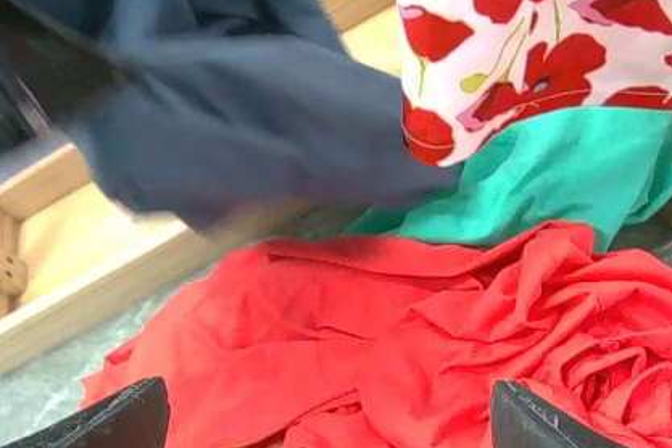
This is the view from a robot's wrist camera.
### How far in the gripper's pointing direction does the red garment at [358, 345] lie beyond the fingertips?
6.8 inches

### Q: lateral offset of the red garment at [358, 345] from the end effector's fingertips.
0.4 inches right

